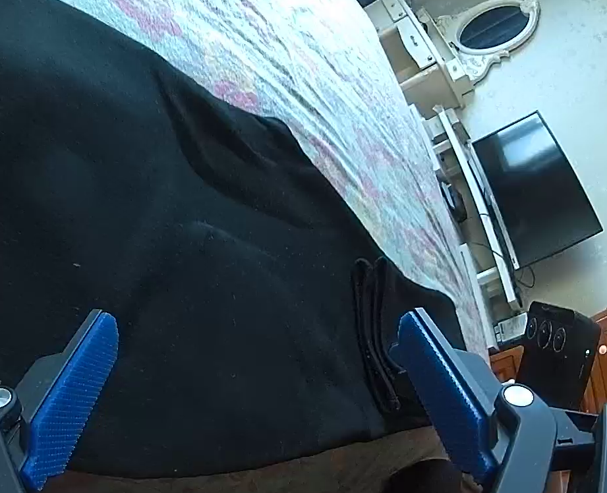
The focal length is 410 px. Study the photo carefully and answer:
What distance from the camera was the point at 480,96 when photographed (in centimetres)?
255.8

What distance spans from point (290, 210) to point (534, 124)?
233.9 centimetres

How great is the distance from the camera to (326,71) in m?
0.579

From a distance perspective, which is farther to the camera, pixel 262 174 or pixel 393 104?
pixel 393 104

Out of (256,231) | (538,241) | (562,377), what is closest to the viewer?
(562,377)

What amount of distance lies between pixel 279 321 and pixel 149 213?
101mm

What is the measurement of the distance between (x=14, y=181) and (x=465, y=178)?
2295 mm

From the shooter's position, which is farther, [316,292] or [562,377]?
[316,292]

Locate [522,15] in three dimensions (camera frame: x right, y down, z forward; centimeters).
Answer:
(183.8, -177.5, 251.6)

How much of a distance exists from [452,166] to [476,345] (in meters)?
1.589

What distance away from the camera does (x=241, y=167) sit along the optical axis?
245 millimetres

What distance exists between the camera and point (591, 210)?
1646mm

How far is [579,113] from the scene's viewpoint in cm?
206.9

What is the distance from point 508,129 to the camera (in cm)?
214.0

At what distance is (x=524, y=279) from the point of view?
1.981 m

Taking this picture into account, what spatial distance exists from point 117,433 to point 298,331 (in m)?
0.135

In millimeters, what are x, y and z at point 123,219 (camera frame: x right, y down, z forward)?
(-72, -10, 151)

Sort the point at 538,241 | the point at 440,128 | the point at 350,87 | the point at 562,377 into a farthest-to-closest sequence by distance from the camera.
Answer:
the point at 440,128 → the point at 538,241 → the point at 350,87 → the point at 562,377

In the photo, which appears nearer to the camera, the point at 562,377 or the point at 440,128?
the point at 562,377

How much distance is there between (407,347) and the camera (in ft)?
0.373

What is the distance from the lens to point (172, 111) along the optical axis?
0.197m

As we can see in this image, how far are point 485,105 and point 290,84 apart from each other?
8.467ft

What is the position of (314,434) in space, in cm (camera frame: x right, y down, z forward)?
(0.8, 11.1, 21.9)
